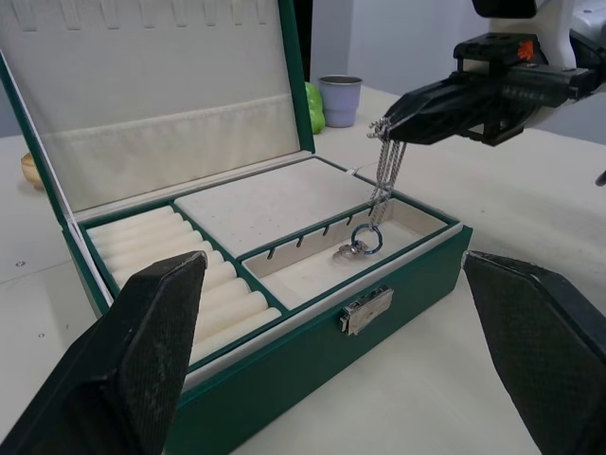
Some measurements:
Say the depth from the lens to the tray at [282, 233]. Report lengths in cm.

about 24.9 cm

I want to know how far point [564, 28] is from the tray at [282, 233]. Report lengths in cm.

about 20.0 cm

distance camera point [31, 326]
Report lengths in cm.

about 25.1 cm

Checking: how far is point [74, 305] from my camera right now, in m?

about 0.269 m

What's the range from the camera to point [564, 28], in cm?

about 20.1 cm

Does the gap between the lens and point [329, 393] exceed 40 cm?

no

